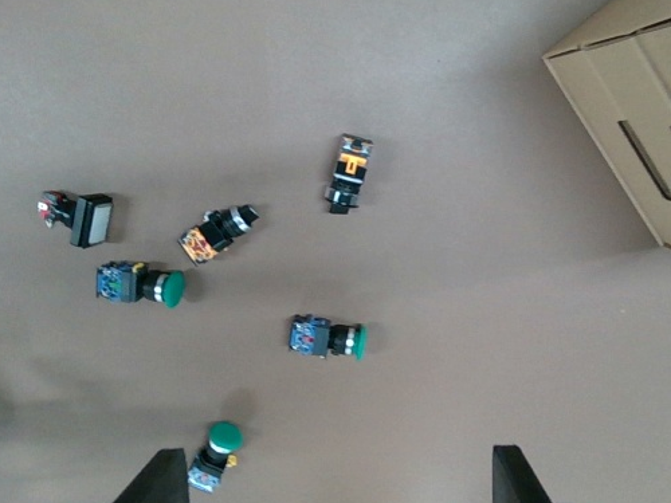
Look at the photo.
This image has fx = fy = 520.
Q: Is the point at 387,260 more distant from the camera than 0.28 meters?
[a] Yes
[b] No
A: [a] Yes
Q: which is nearer, the point at 443,165 or the point at 443,450
[a] the point at 443,165
[b] the point at 443,450
A: [a] the point at 443,165
Q: From this vantage point, how far off is the point at 407,494?
[a] 1.386 meters
[b] 0.926 meters
[c] 2.074 meters
[d] 0.619 meters
A: [d] 0.619 meters
